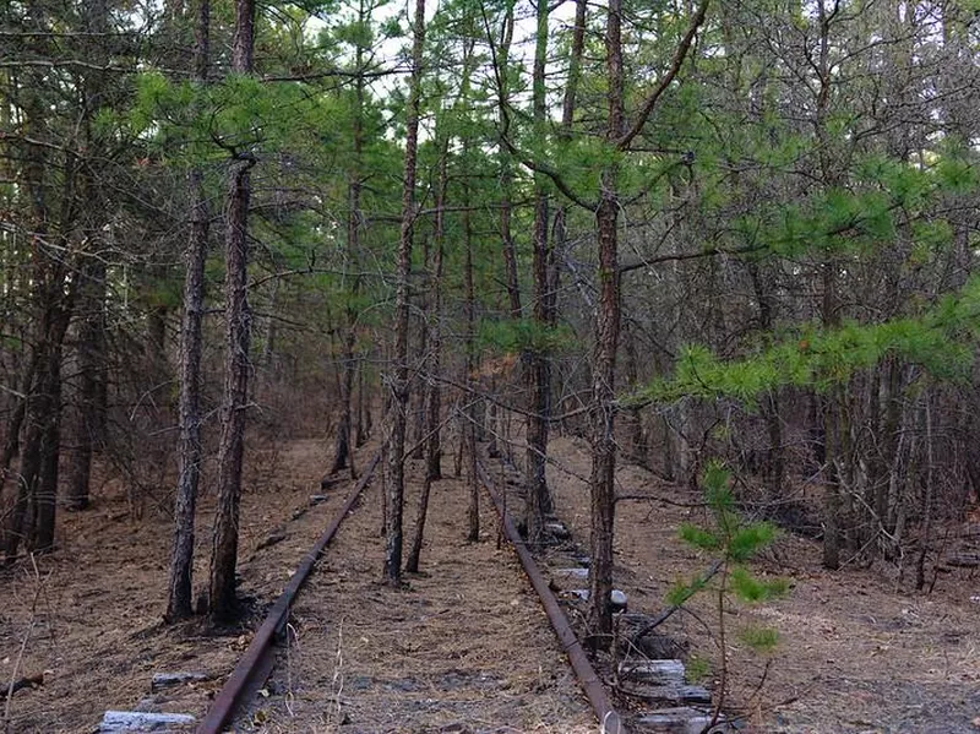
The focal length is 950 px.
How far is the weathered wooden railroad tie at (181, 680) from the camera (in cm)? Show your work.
Endpoints: (150, 685), (211, 675)
Actual span ~ 39.1 cm
Span in pixels = sqrt((211 - 150)**2 + (685 - 675)**2) = 62 px
Depth = focal length * actual span / span in pixels = 950 * 39.1 / 62 = 599.1 cm
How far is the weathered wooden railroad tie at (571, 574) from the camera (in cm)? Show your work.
Endpoints: (554, 573), (588, 573)
Actual span ~ 34.3 cm
Span in pixels = 588 - 554 = 34 px
Depth = focal length * actual span / span in pixels = 950 * 34.3 / 34 = 958.4 cm
